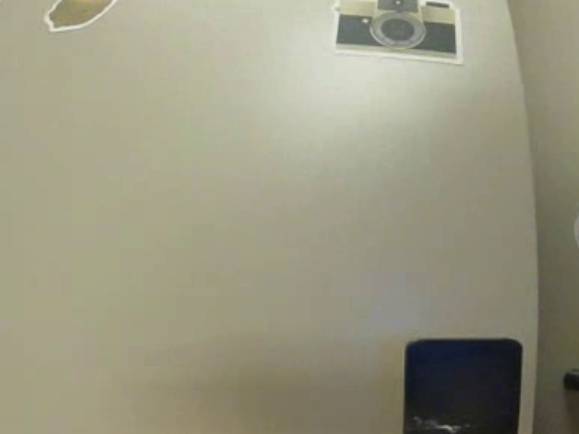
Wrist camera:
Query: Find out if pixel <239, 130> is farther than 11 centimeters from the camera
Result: Yes
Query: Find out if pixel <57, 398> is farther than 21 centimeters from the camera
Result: No
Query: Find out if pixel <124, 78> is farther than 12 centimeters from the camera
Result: Yes
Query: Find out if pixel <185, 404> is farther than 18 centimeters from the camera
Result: No
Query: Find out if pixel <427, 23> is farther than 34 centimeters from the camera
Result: No
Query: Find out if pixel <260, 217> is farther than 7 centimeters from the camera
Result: Yes
